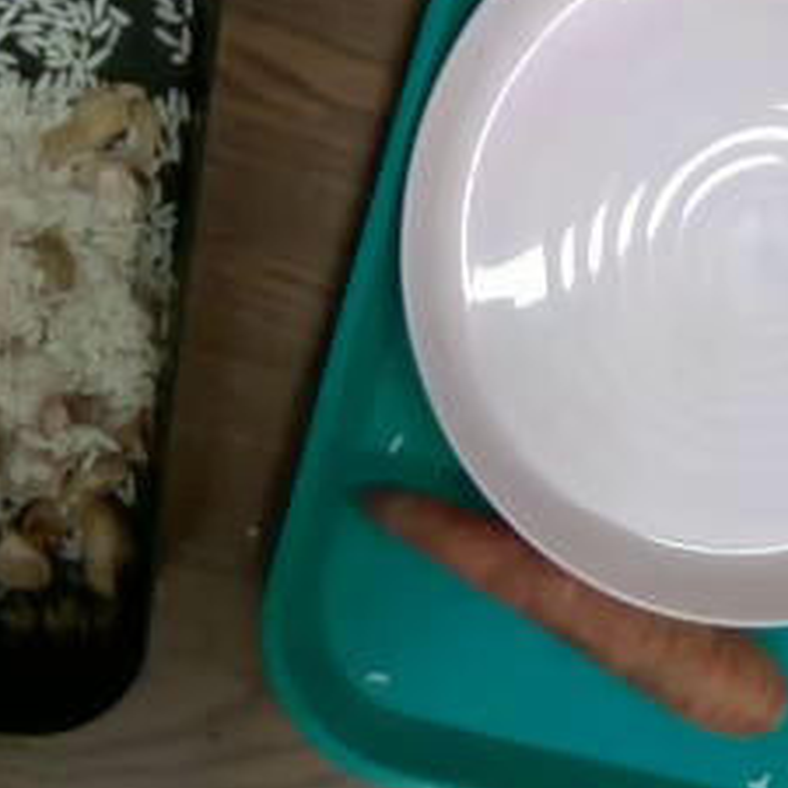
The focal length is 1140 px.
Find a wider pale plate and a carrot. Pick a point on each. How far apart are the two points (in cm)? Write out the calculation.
Wider pale plate: at (775, 187), depth ~ 28.7 cm
Carrot: at (698, 663), depth ~ 29.0 cm
Gap across the image ~ 12.2 cm
Depth gap = 29.0 - 28.7 = 0.3 cm
Straight-line distance = sqrt(gap across the image**2 + depth gap**2) = sqrt(12.2**2 + 0.3**2) = 12.2 cm
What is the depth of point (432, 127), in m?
0.265
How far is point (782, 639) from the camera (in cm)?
31.7
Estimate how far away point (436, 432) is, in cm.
29.3
